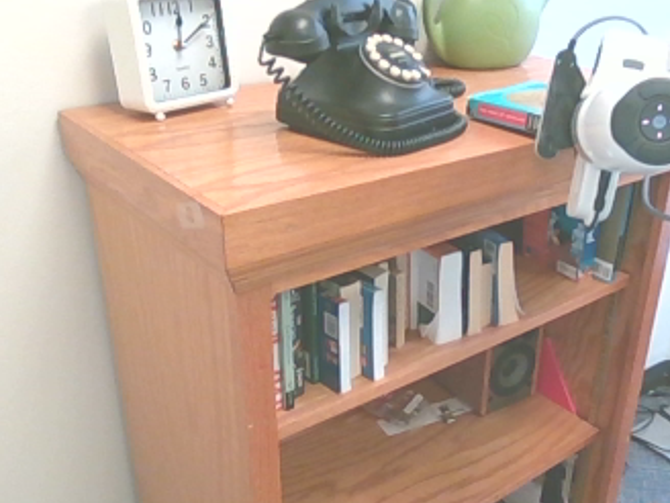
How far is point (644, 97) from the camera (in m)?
0.643
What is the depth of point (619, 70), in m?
0.776
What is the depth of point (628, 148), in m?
0.656
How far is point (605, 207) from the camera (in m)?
0.833
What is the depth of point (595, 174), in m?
0.826
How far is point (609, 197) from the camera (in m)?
0.831
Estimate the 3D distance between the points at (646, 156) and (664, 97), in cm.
4.8
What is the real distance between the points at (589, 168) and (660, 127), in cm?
18.2
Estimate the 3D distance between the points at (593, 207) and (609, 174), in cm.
3.6
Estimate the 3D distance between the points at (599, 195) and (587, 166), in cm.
3.5
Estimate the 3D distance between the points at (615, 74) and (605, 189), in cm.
11.1
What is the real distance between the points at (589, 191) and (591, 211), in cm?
2.3
